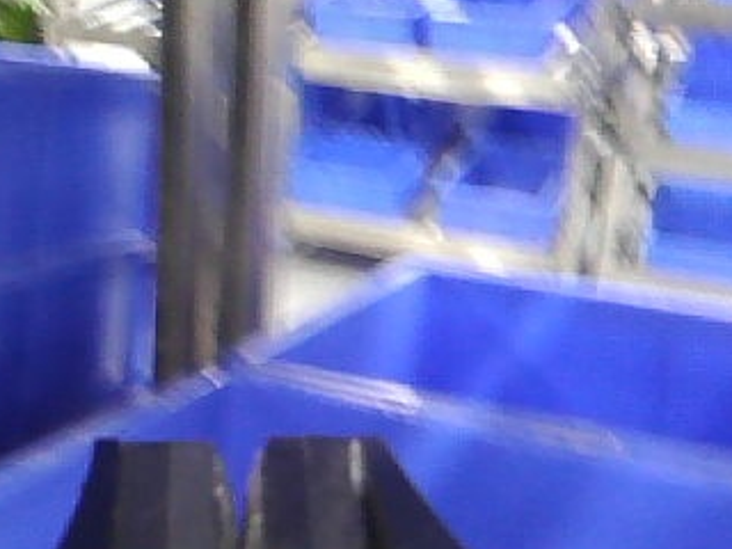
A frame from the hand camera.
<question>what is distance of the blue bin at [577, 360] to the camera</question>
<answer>41.3 inches</answer>
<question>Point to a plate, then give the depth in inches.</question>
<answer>I don't see any plate in this image.</answer>
